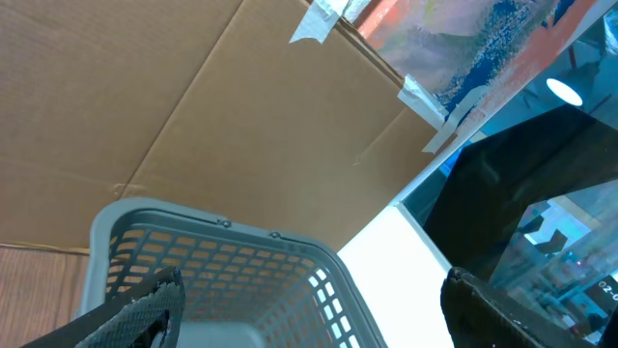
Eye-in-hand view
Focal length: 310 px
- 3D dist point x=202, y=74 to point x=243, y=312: 0.446 m
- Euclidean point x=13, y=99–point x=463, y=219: 0.842 m
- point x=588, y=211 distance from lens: 0.606 m
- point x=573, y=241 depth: 0.607 m
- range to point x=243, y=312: 0.612 m
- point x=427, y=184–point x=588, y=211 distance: 0.331 m
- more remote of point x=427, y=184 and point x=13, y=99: Point x=427, y=184
